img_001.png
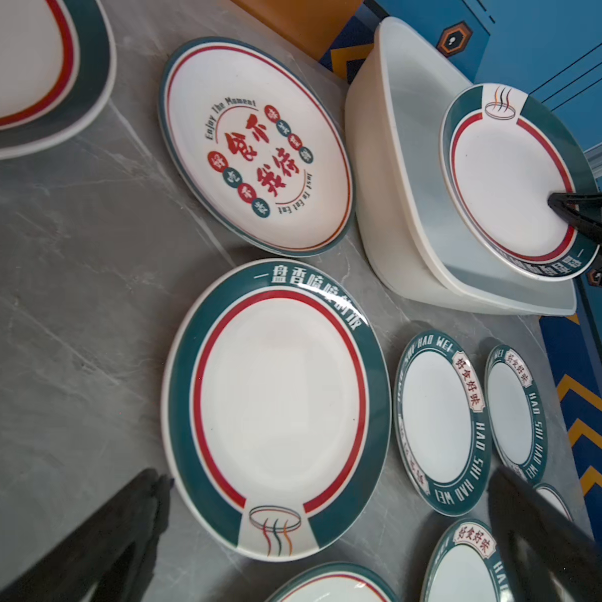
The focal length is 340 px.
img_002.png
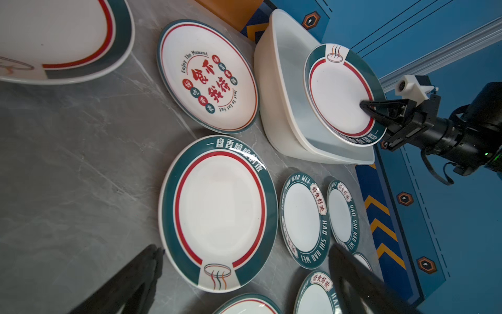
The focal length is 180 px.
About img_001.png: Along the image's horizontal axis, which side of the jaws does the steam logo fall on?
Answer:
right
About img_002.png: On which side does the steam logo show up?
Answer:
right
